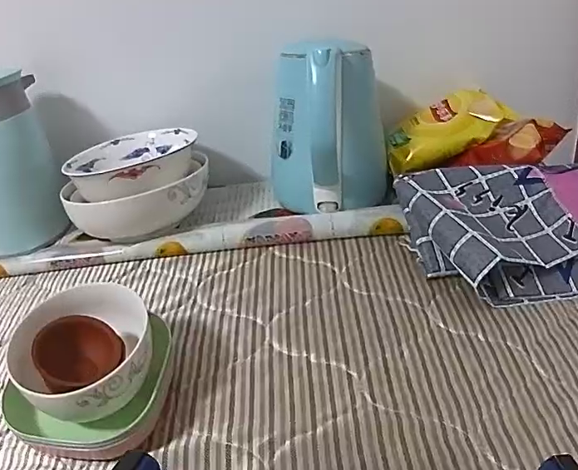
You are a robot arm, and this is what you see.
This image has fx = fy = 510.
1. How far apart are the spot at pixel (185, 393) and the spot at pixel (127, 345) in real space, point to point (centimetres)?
I get 6 cm.
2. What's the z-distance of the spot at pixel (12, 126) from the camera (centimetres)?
Somewhere near 58 cm.
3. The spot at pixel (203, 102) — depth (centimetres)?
Depth: 71 cm.
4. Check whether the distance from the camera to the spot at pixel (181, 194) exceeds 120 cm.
No
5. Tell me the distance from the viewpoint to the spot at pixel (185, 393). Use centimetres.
It's 40 cm away.
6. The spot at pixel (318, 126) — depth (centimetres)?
52 cm or so.
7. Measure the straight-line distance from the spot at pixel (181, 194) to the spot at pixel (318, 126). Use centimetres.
It comes to 18 cm.
